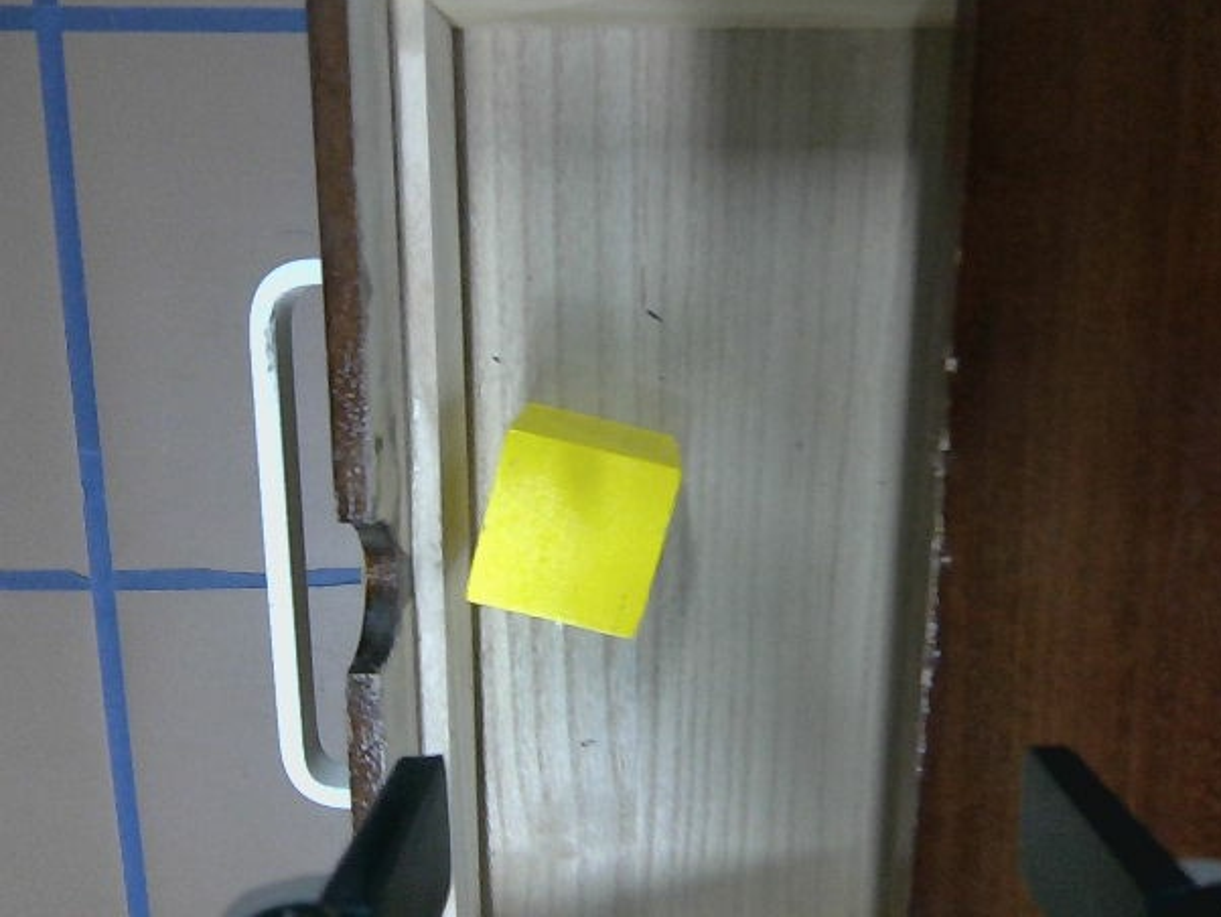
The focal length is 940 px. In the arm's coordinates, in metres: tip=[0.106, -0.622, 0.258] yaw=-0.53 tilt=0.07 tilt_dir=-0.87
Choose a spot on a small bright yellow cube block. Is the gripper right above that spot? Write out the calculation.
Small bright yellow cube block: at (583, 496)
Spot straight below the gripper: (669, 560)
Offset right in the image ≈ -0.026 m
Offset up in the image ≈ 0.030 m
Image right, in the arm's axes = (cos(yaw), sin(yaw)) = (cos(-0.53), sin(-0.53)) = (0.863, -0.506)
Image up, in the arm's axes = (-sin(yaw), cos(yaw)) = (0.506, 0.863)
Move = offset right · image right + offset up · image up = -0.026 · (0.863, -0.506) + 0.030 · (0.506, 0.863) = (-0.007, 0.039) m
New position = tip + move = (0.106, -0.622) + (-0.007, 0.039) = (0.099, -0.583) m
Length of the move = √((-0.007)² + 0.039²) = 0.040 m
Lined up (within 0.02 m)? 0.040 ≥ 0.02, so no
